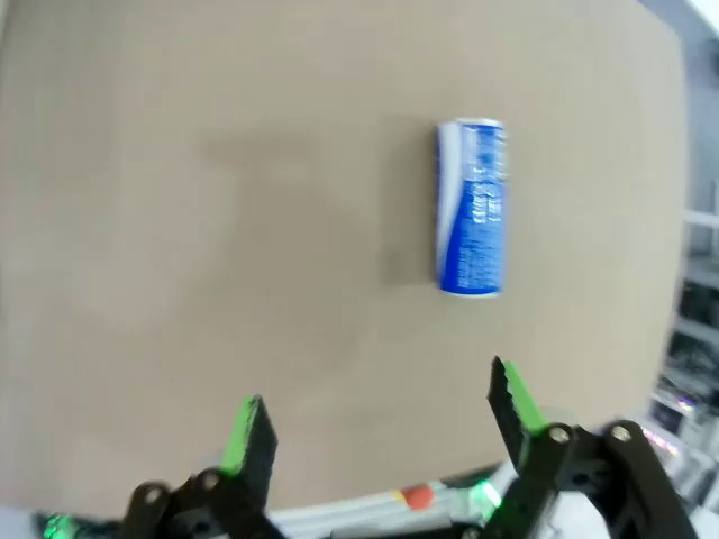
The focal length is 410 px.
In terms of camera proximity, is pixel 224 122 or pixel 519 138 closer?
pixel 224 122

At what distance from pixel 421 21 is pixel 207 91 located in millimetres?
181

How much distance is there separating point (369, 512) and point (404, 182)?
506 millimetres

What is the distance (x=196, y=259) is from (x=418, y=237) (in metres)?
0.175

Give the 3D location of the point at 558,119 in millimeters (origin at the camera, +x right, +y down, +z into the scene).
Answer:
(198, -156, 355)

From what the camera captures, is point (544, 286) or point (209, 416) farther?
point (544, 286)

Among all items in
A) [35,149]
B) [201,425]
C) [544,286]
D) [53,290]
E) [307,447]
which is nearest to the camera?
[35,149]

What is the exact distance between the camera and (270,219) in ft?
0.948

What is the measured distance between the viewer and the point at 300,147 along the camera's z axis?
28.4cm

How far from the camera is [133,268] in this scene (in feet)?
0.866

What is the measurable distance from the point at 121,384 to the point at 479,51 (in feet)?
1.347

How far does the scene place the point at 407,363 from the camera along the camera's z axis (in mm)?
355

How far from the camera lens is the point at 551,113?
0.351 metres

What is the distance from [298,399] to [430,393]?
4.95 inches

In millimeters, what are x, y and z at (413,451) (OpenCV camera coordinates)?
(54, 177, 382)

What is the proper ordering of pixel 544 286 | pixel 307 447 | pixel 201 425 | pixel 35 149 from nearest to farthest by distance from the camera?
1. pixel 35 149
2. pixel 201 425
3. pixel 307 447
4. pixel 544 286

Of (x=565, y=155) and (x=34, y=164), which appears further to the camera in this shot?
(x=565, y=155)

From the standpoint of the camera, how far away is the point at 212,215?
0.903 ft

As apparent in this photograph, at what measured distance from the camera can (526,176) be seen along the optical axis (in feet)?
1.164

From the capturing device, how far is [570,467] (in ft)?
0.305

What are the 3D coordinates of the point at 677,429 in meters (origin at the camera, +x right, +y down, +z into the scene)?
(1.779, 0.864, 1.673)

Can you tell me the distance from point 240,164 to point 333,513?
0.512 metres

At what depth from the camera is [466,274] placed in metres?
0.302
